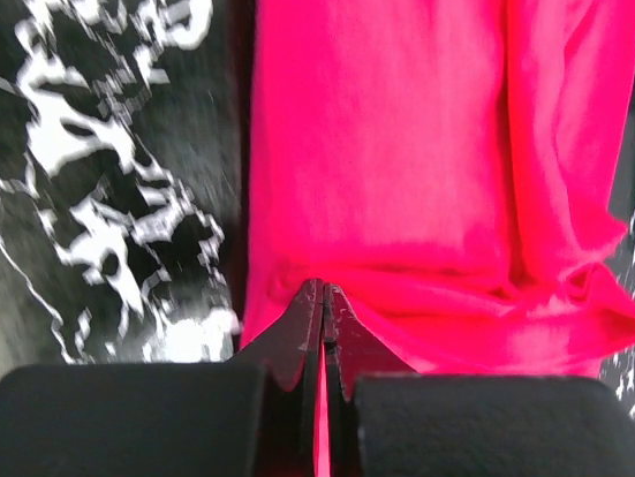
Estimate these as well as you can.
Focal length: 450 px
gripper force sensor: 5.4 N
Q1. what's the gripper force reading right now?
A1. the gripper force sensor reads 5.4 N.

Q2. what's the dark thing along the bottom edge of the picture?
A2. it's the robot's own gripper, with its two fingers close together.

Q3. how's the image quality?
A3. a bit soft, with a bright glare spot

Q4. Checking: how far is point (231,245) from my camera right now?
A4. 0.165 m.

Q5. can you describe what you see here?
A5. a bright pinkish-red piece of fabric is lying on a black surface with white marble-like veining. the cloth has some folds and wrinkles, and the dark gripper is in front of it at the bottom of the view.

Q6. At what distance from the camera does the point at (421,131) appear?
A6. 0.170 m.

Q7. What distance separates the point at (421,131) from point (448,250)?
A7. 0.051 m.

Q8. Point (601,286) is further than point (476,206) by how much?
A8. 0.036 m.

